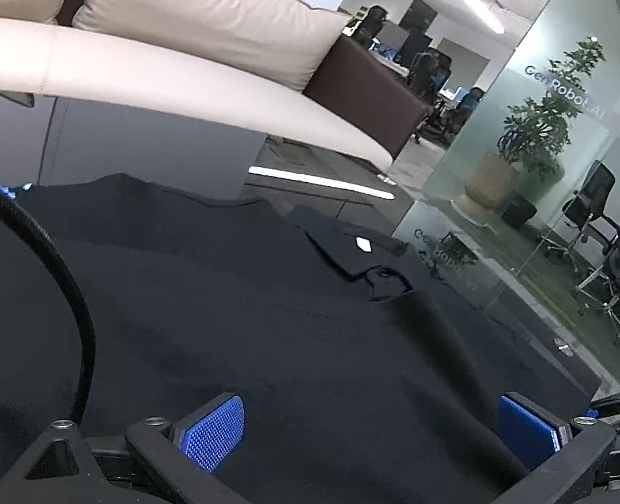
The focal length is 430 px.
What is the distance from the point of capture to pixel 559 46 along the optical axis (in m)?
2.159

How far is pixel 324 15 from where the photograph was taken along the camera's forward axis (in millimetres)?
1436

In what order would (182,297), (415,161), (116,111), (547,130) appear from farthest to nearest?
1. (415,161)
2. (547,130)
3. (116,111)
4. (182,297)

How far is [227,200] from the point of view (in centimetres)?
41.5

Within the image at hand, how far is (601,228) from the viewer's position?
8.009ft

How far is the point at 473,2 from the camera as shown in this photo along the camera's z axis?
4.591 meters

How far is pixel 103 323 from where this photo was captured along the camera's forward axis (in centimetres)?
23.8

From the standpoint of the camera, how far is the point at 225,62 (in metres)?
1.327

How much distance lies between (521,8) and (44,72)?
599.0 cm

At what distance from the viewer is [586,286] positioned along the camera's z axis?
2583mm

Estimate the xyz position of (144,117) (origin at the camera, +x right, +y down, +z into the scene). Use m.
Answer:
(-0.222, -0.177, 0.521)

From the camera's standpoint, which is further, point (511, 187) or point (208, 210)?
point (511, 187)

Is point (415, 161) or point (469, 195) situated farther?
point (415, 161)

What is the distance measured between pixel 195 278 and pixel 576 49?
2826mm

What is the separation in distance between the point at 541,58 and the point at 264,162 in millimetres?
2495

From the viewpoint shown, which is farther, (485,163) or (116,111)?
(485,163)

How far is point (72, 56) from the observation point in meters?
0.739

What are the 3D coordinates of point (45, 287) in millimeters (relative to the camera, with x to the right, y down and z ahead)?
(-171, 18, 236)

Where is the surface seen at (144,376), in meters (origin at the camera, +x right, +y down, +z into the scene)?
(-0.096, 0.067, 0.223)

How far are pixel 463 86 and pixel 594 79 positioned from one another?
3052 mm

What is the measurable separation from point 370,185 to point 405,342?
0.414m

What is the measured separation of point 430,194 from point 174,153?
2.551 meters

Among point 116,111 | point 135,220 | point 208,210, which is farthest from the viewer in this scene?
point 116,111
